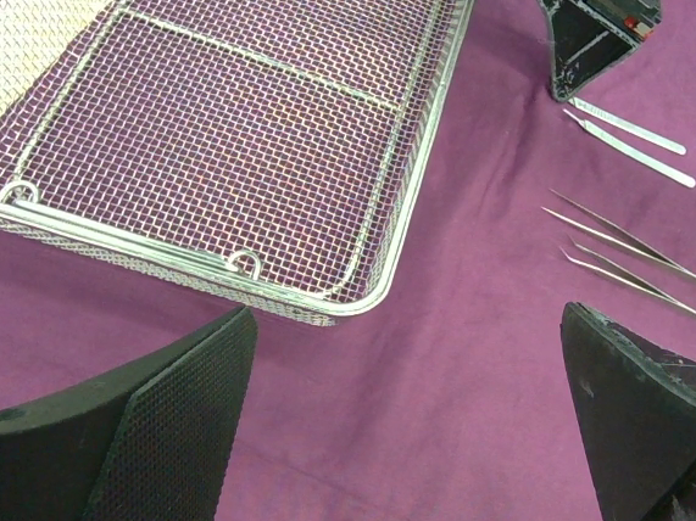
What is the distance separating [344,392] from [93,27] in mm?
298

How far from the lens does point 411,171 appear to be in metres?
0.30

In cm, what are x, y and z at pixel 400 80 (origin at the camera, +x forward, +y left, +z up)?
(39.1, -4.0, 13.5)

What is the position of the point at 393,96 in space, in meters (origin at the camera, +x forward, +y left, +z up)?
(0.386, -0.034, 0.121)

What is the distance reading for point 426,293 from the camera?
34.0 cm

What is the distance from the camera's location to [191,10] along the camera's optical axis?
1.275ft

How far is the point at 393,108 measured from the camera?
15.05 inches

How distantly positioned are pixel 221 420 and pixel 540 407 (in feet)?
0.85

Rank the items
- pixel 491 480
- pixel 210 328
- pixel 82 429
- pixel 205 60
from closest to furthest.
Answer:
pixel 82 429 → pixel 210 328 → pixel 491 480 → pixel 205 60

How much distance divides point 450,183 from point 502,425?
0.545 ft

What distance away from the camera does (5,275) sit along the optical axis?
1.043 feet

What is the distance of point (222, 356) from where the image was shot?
0.12m

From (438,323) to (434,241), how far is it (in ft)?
0.18

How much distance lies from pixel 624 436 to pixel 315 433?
230 mm

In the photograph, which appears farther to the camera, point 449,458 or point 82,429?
point 449,458

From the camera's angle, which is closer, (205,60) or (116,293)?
(116,293)

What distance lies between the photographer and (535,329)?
34.2 centimetres

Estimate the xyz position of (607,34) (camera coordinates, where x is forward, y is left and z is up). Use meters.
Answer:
(0.337, -0.177, 0.155)

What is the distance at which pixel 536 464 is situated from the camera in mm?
315

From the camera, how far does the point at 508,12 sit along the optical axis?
42.8cm

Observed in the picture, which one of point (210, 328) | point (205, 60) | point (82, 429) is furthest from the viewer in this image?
point (205, 60)

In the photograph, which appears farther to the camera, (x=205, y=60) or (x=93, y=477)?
(x=205, y=60)

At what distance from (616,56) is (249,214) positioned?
273 mm
